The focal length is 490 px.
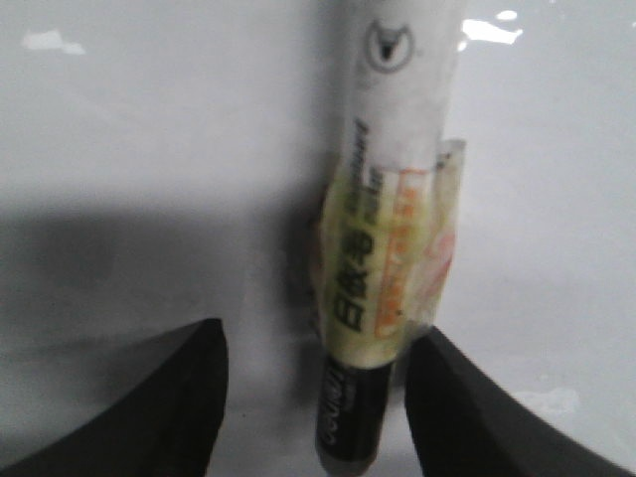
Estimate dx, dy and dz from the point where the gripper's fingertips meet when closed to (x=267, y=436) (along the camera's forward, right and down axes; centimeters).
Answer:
(1.6, -1.3, 2.5)

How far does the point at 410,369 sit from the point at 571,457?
44 mm

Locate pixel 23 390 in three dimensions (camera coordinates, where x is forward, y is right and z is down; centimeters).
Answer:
(12.3, -7.4, 4.3)

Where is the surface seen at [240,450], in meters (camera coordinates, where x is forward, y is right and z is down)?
(0.134, -0.021, 0.063)

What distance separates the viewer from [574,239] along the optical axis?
10.8 cm

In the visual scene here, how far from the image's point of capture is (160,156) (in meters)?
0.10

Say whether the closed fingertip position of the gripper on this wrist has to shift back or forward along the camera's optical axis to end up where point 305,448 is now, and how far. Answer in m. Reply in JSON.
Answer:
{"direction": "forward", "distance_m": 0.019}

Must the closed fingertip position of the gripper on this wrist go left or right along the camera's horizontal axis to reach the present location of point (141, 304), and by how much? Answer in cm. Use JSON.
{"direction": "left", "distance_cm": 4.0}

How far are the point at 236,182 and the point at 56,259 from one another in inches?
1.71

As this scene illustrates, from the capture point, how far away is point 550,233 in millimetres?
107

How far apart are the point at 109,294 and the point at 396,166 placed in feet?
0.24

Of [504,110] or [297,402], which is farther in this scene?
[297,402]

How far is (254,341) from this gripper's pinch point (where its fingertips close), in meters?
0.01

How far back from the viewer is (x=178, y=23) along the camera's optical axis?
8.8 centimetres

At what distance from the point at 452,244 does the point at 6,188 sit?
9.2 centimetres

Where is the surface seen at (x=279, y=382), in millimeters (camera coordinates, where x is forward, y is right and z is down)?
(124, -10, 41)

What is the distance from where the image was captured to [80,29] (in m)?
0.09

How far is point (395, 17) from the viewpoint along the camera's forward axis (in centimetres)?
6.7

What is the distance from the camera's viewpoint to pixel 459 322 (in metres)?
0.12

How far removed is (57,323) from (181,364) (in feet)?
0.14

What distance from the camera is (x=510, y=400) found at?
83 millimetres

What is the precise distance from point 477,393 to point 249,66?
71 mm

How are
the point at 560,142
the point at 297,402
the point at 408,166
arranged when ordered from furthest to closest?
the point at 297,402
the point at 560,142
the point at 408,166

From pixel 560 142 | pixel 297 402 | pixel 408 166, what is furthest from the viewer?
pixel 297 402

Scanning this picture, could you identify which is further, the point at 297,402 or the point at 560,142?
the point at 297,402

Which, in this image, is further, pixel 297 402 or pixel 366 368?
pixel 297 402

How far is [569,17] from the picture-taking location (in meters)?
0.09
